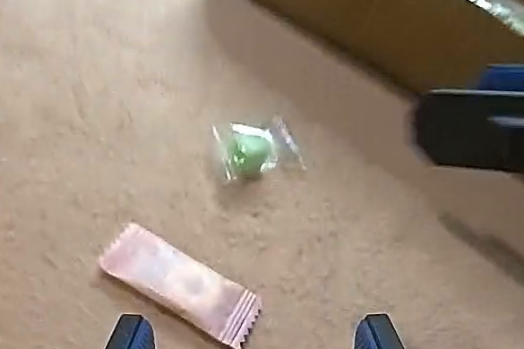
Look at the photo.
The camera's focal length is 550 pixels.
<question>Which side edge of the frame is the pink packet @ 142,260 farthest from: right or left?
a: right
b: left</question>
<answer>a</answer>
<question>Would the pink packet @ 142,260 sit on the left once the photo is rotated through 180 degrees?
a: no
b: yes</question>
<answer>a</answer>
